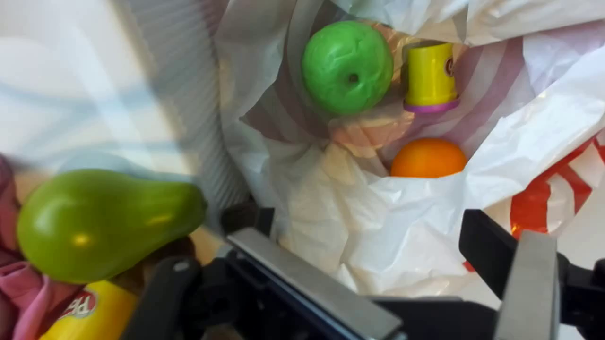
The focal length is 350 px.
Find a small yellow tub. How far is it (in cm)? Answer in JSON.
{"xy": [429, 75], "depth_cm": 31.0}
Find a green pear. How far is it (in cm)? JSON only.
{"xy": [103, 222], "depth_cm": 18.4}
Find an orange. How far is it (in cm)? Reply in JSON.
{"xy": [428, 157], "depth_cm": 35.6}
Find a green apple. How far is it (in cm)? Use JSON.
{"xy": [347, 69], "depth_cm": 27.3}
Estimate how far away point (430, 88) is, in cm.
31.5
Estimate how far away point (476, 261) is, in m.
0.15
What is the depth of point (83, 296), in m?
0.24
